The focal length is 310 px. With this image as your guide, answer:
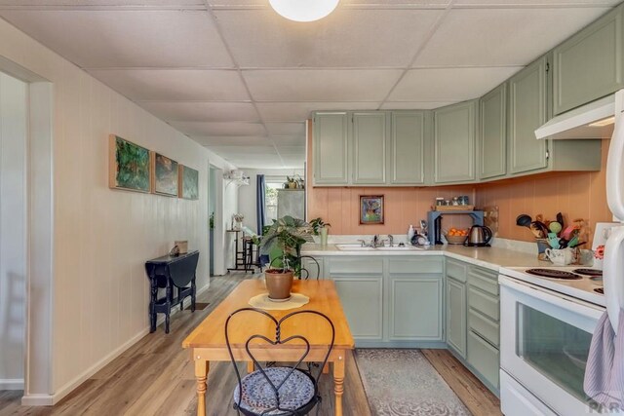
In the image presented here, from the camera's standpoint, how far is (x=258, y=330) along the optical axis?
52.5 inches

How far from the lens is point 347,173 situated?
127 inches

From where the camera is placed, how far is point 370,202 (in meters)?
3.47

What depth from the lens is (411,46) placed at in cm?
194

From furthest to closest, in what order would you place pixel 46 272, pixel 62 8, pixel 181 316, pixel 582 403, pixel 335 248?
pixel 181 316, pixel 335 248, pixel 46 272, pixel 62 8, pixel 582 403

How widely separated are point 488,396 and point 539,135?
5.66 feet

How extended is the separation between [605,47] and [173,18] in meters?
2.28

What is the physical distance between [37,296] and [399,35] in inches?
109

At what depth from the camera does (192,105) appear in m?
3.01

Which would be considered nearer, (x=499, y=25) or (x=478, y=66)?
(x=499, y=25)

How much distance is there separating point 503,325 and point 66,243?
2890mm

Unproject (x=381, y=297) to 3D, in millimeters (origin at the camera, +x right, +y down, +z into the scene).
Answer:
(634, 815, 2844)

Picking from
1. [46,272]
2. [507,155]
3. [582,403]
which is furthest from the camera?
[507,155]

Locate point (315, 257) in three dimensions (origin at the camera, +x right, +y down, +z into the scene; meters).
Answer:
(0.03, 0.46, 2.87)

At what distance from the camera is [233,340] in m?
1.24

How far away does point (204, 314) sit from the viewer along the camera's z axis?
3.85 meters

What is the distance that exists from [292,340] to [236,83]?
2.02 metres

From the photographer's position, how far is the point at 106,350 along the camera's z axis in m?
2.58

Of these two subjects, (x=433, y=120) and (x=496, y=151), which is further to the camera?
(x=433, y=120)

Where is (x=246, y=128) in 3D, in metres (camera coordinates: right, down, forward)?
(-0.79, -0.96, 3.77)

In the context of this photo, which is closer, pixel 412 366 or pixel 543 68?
pixel 543 68

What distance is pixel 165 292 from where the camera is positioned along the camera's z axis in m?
3.61

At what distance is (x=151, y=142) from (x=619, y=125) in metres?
3.58
